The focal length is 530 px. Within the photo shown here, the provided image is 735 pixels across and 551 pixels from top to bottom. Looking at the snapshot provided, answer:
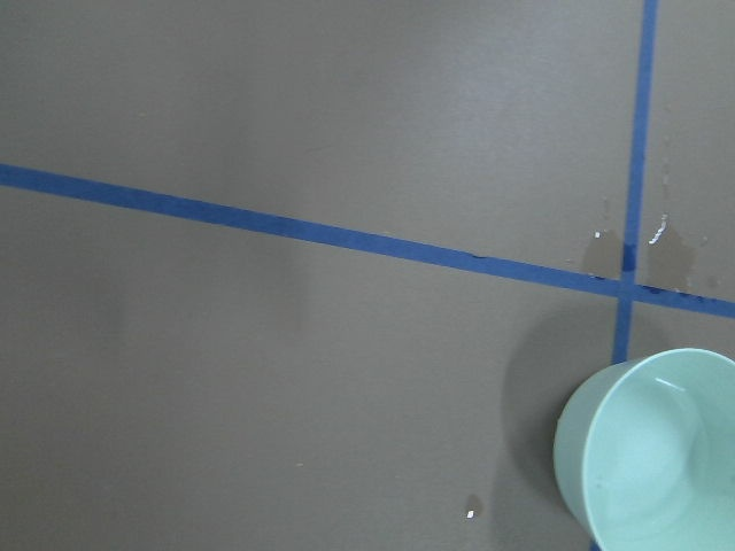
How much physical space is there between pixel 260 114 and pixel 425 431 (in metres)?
0.19

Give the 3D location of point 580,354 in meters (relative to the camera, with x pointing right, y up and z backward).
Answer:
(0.121, -0.043, -0.303)

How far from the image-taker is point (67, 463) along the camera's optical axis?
244 millimetres

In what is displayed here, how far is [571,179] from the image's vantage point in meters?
0.31

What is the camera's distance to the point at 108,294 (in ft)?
0.83

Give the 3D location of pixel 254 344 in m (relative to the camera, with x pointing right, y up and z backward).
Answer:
(-0.056, -0.034, -0.266)

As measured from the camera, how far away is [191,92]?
268 millimetres

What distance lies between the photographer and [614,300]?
0.31m

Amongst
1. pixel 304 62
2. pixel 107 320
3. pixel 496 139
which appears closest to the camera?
pixel 107 320

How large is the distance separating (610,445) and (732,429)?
0.201ft

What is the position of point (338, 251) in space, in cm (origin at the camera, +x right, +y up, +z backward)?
(-1.5, 1.3, -27.8)

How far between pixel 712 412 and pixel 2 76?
39.8cm

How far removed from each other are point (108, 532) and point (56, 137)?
0.614 feet

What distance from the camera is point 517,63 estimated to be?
0.31 meters

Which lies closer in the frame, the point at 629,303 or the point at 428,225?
the point at 428,225

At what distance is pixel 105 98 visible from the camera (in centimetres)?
25.9

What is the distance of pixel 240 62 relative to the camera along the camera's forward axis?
0.898ft

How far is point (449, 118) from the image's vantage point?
0.30 metres

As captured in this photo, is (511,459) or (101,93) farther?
(511,459)

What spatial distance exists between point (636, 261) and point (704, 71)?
0.437ft

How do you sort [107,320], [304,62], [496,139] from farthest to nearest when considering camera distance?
[496,139] > [304,62] > [107,320]

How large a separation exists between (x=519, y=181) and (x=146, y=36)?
0.691 feet

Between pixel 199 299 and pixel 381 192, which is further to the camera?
pixel 381 192
